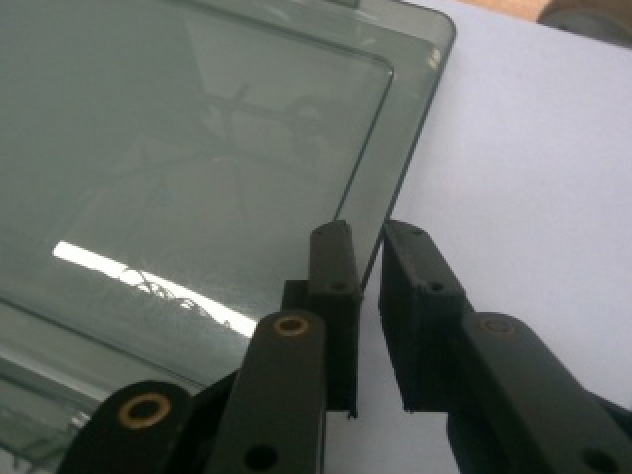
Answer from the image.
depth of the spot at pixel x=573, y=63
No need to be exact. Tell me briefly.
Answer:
Close to 13cm.
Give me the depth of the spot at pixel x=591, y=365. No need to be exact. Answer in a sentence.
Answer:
I'd estimate 12cm.
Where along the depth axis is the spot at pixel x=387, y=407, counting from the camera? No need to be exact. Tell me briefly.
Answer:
About 12cm from the camera.
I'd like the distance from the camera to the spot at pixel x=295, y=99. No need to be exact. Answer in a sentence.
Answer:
The camera is 14cm from the spot at pixel x=295, y=99.
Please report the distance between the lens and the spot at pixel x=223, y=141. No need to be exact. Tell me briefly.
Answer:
Depth: 13cm.
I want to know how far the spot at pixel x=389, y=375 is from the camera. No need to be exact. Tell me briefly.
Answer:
Around 13cm.
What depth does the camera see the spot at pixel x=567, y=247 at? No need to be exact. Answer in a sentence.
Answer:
I'd estimate 13cm.
